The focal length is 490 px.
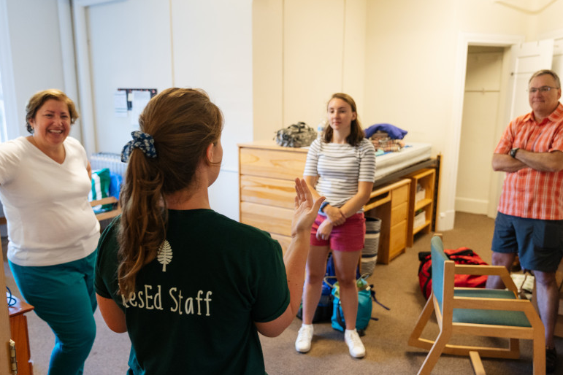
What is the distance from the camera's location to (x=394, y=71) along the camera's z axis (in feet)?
18.1

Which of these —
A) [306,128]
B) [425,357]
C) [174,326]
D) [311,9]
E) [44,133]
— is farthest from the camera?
[311,9]

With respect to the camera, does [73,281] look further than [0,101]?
No

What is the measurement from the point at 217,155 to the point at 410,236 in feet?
13.1

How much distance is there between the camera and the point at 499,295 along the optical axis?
8.57 feet

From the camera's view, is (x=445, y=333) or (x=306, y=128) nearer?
(x=445, y=333)

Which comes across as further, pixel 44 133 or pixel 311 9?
pixel 311 9

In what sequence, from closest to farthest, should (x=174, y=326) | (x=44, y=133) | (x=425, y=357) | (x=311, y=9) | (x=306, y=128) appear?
1. (x=174, y=326)
2. (x=44, y=133)
3. (x=425, y=357)
4. (x=306, y=128)
5. (x=311, y=9)

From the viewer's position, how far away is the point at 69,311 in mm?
2035

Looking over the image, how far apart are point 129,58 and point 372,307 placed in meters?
3.33

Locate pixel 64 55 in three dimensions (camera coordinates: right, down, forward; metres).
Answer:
(-2.25, -1.37, 5.17)

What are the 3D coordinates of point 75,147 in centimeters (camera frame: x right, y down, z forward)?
(-94, -18, 226)

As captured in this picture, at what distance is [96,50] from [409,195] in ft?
11.5

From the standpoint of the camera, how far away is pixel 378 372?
2610 mm

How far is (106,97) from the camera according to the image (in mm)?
5158

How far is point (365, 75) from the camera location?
18.9 ft

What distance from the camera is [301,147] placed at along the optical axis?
3493 millimetres

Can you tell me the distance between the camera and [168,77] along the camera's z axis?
4.56m

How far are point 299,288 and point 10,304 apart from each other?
129 cm

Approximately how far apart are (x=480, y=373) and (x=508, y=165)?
111 centimetres

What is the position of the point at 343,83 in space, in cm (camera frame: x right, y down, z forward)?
(67, -112, 537)

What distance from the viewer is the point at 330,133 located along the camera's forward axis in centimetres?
282

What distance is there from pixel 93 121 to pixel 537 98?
14.2 ft
